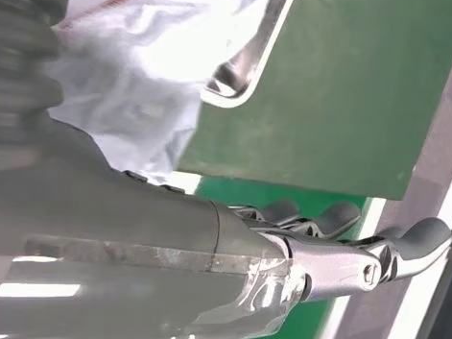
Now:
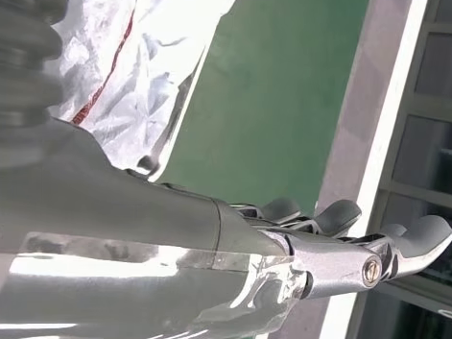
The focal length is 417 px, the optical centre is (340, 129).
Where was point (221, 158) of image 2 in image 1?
[318, 100]
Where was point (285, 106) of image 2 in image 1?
[391, 52]
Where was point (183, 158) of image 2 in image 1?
[279, 94]
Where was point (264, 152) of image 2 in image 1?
[364, 99]
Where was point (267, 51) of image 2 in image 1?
out of view
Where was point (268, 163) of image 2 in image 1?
[366, 113]
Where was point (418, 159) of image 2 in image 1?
out of view
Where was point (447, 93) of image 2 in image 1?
out of view
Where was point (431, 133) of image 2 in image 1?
out of view
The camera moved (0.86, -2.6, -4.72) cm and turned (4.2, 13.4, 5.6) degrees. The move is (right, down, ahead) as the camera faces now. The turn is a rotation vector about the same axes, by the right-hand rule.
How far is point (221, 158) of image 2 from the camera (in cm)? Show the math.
Match in image 1: (318, 100)
Lens distortion: small
Corrected for the turn = (318, 100) rotated by (-4.2, -13.4, -5.6) degrees = (216, 137)
Shift in y = 137 - 158 = -21 px
Pixels from centre = 137 - 129 = 8 px
Depth = (focal length * move down - pixels from centre * move ahead) / shift = (417 * (-2.6) - 8 * (-4.72)) / (-21) = (-1084.2 - (-37.76)) / (-21) = -1046.44 / (-21) = 49.8 cm
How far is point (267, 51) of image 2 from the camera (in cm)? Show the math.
Match in image 1: out of view, so can't triangulate
Depth by eye: about 52.5 cm
